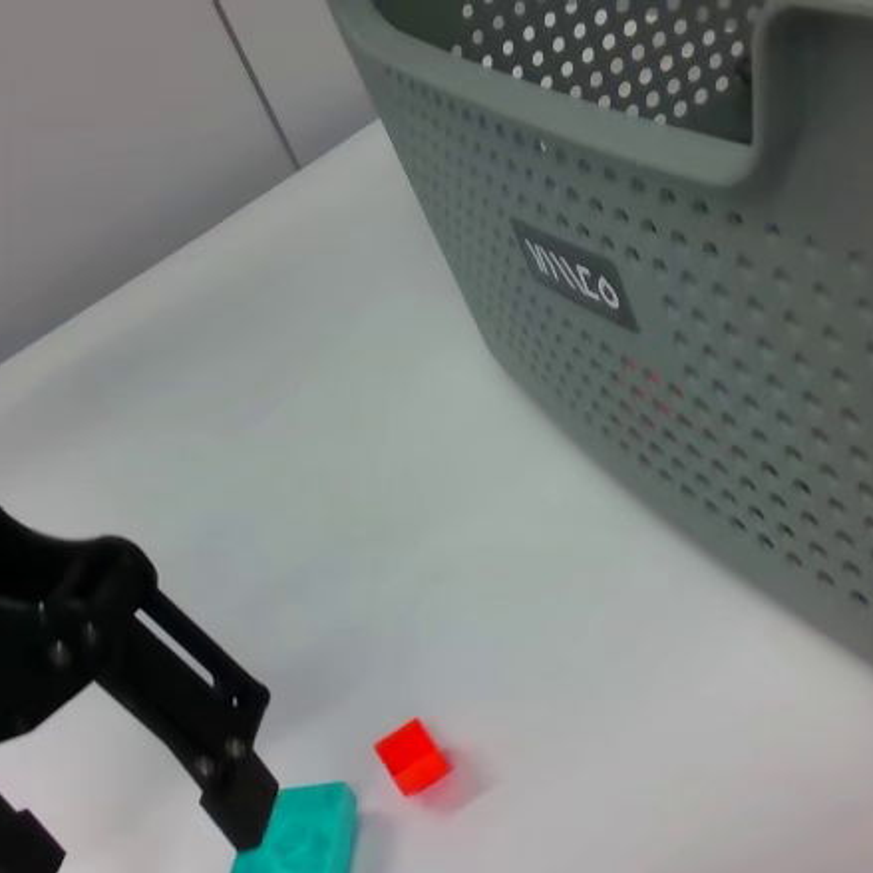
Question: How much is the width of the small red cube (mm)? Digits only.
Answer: 16

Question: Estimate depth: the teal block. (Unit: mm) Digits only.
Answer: 333

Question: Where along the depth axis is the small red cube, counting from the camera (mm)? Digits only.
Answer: 336

